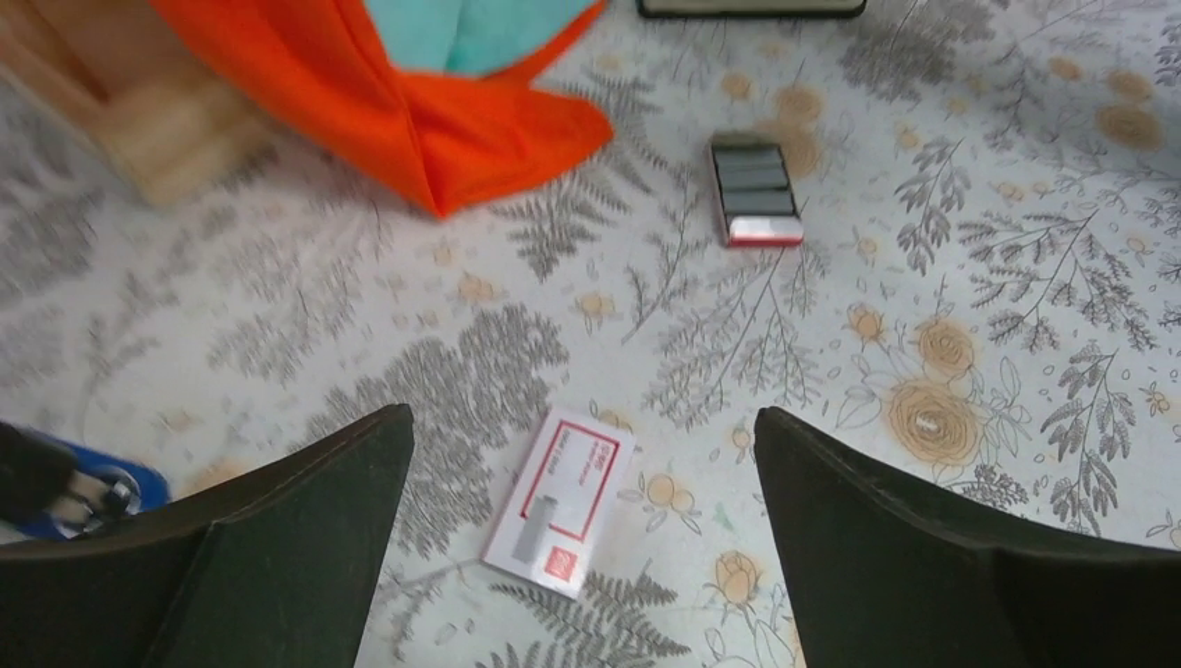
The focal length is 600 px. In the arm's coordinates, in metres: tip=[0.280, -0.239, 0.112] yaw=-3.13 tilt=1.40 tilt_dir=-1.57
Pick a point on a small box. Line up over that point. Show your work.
Small box: pixel (552, 522)
Spot straight below the gripper: (577, 511)
Gap right in the image ≈ -0.010 m
Gap up in the image ≈ -0.004 m
Image right, in the arm's axes = (cos(yaw), sin(yaw)) = (cos(-3.13), sin(-3.13)) = (-1.000, -0.012)
Image up, in the arm's axes = (-sin(yaw), cos(yaw)) = (0.012, -1.000)
Move = gap right × image right + gap up × image up = -0.010 × (-1.000, -0.012) + (-0.004) × (0.012, -1.000) = (0.010, 0.004) m
Goal = tip + move = (0.280, -0.239) + (0.010, 0.004) = (0.290, -0.235) m
Length of the move = √(0.010² + 0.004²) = 0.011 m
Lined up before the move (within 0.02 m)? 0.011 < 0.02, so yes
